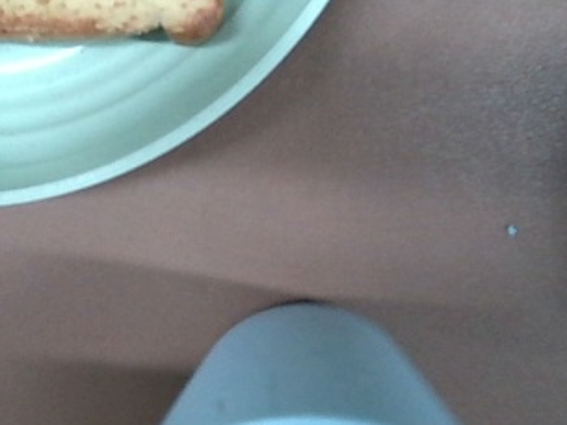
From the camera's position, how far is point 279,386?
0.14m

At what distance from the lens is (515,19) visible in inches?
7.31

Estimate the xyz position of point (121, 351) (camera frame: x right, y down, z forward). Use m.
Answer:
(-0.044, 0.038, 0.192)

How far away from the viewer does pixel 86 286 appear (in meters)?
0.19

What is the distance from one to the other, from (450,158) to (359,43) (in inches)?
1.47

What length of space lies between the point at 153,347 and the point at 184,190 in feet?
0.15

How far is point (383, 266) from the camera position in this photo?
195 millimetres

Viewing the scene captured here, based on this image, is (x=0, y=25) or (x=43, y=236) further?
(x=43, y=236)

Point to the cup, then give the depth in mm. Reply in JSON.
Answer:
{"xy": [329, 394], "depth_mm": 132}

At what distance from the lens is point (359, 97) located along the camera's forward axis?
185 mm

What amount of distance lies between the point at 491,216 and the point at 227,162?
6.9 cm

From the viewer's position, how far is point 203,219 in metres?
0.19

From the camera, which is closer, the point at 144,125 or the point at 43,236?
the point at 144,125

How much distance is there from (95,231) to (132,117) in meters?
0.04

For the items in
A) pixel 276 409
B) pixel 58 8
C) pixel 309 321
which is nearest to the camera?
pixel 276 409

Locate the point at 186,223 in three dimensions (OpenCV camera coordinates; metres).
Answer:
(-0.026, 0.003, 0.187)

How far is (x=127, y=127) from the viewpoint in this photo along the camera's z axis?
163mm

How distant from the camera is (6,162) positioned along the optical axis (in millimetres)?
162
